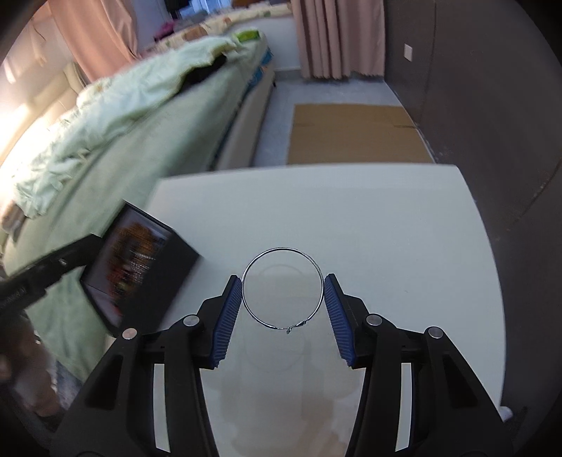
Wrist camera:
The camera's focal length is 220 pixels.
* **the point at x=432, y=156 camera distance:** 80 centimeters
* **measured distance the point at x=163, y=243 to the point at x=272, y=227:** 11 centimeters
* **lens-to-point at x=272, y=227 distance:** 22 centimeters
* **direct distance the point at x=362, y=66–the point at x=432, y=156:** 89 centimeters
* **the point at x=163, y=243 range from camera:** 16 centimeters
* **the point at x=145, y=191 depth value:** 31 centimeters
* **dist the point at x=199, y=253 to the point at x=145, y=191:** 18 centimeters
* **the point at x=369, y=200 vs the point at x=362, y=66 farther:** The point at x=362, y=66
